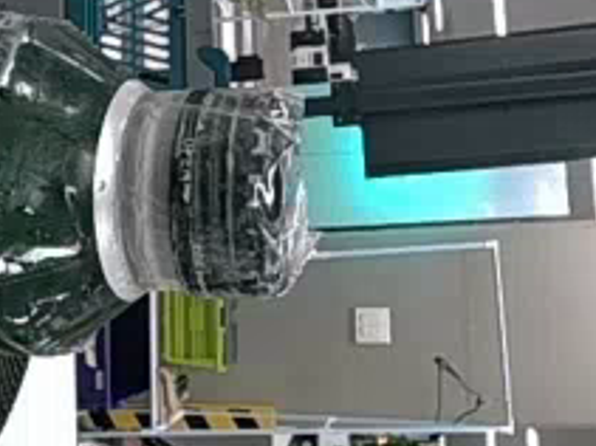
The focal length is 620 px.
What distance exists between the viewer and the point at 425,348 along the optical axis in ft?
7.235

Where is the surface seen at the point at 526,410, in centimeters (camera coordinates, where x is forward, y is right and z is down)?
(215.3, 77.3, 63.8)

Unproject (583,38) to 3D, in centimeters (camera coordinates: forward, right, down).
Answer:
(155.7, 70.9, -46.4)

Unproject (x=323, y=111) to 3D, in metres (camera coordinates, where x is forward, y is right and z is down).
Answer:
(1.518, 0.060, -0.277)

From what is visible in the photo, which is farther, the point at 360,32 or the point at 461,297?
the point at 360,32

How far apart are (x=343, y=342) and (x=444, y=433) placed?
0.464 metres

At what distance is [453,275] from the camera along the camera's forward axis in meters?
2.203

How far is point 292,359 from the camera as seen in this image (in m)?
2.266

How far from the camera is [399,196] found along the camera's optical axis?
2.285 metres

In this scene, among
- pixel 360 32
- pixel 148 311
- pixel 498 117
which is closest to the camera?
pixel 498 117

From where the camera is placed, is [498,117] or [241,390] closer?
[498,117]

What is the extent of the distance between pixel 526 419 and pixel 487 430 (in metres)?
0.258

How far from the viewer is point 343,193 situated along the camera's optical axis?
7.567 ft

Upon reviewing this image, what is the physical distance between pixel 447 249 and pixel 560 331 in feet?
1.512

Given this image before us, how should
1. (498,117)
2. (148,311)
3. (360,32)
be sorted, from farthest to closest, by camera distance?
(360,32) → (148,311) → (498,117)

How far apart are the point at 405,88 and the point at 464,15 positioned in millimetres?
5759

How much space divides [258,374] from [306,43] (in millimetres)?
6639

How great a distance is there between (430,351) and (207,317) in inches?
31.59

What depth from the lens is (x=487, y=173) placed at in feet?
7.407

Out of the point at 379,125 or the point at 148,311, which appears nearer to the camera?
the point at 379,125

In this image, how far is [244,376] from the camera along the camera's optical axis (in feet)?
7.513

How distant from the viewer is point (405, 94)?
1.489m

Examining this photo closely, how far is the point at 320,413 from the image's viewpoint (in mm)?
2245
